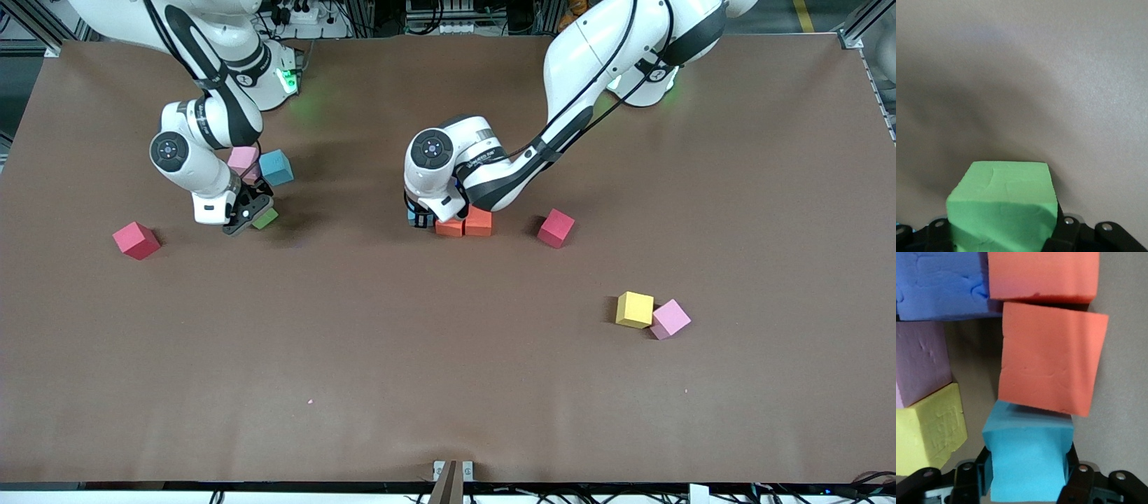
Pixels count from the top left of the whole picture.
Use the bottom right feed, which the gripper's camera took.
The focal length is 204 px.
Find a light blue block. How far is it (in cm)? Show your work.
Position in the image: (1028, 456)
Opposite edges: (988, 450), (1066, 459)
Span in pixels = sqrt((1066 - 988)**2 + (459 - 450)**2) = 79 px
Real span ~ 5.3 cm
Distance = focal length * real span / span in pixels = 204 * 5.3 / 79 = 13.7 cm
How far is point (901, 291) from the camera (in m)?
0.121
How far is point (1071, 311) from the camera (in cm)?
11.0
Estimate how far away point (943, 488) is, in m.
0.104
